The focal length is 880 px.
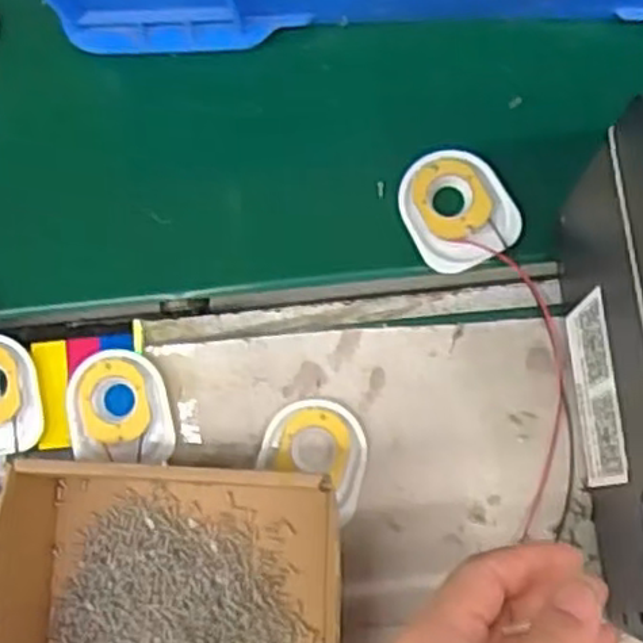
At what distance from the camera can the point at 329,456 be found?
1.353ft

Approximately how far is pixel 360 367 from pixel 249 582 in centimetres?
11.0

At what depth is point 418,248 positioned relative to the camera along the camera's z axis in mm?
428

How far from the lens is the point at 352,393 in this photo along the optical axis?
0.411 m

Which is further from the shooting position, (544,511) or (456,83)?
(456,83)

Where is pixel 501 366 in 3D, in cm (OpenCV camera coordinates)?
(8.2, 2.1, 41.2)

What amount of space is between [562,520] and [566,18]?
24.1 cm

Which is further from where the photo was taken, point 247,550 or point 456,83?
point 456,83

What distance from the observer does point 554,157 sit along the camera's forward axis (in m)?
0.437

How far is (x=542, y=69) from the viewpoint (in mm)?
447

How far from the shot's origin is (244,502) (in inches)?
15.61

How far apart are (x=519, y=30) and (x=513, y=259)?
4.59 inches

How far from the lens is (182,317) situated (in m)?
0.430

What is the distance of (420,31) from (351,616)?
28.5 cm

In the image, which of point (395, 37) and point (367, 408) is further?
point (395, 37)

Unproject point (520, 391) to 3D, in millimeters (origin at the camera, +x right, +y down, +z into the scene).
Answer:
(90, 32, 410)

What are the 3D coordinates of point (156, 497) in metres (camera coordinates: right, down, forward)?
(-0.076, 0.081, 0.398)

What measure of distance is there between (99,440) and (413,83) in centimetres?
23.3

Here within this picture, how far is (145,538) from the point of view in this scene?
392mm

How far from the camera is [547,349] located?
1.347ft

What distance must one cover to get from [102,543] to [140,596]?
30mm
